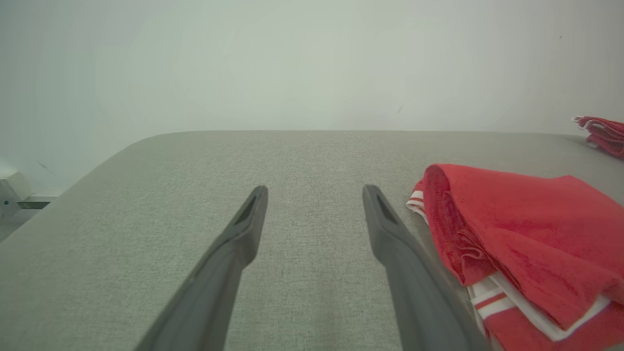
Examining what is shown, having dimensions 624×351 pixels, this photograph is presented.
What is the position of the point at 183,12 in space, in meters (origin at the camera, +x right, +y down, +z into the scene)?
(-0.292, -0.393, 0.518)

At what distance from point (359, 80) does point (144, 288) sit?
601mm

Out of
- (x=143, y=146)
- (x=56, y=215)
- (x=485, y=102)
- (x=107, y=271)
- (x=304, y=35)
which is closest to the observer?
(x=107, y=271)

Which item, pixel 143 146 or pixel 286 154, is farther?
pixel 143 146

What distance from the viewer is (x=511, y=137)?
0.47 meters

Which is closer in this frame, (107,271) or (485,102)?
(107,271)

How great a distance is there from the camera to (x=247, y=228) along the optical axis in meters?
0.08

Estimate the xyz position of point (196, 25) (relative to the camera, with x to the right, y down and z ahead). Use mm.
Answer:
(-267, -371, 531)

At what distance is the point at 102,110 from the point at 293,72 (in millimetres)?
535

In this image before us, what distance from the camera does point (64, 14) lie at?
1.667 ft

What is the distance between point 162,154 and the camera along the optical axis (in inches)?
15.47

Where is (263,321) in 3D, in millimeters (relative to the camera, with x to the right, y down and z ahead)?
(-36, 102, 177)

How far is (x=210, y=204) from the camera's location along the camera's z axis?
272mm

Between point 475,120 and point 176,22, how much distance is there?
2.647 feet

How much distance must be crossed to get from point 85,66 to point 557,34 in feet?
3.90

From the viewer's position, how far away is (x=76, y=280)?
0.20m

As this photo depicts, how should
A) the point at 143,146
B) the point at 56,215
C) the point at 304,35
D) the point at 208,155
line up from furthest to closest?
1. the point at 304,35
2. the point at 143,146
3. the point at 208,155
4. the point at 56,215

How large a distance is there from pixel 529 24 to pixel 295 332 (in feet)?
2.69

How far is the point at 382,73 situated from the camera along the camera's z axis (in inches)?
23.40

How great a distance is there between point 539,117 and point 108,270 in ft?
3.26

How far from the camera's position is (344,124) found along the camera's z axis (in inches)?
26.02

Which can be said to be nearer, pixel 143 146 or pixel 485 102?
pixel 143 146

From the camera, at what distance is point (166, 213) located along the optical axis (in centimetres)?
26.2
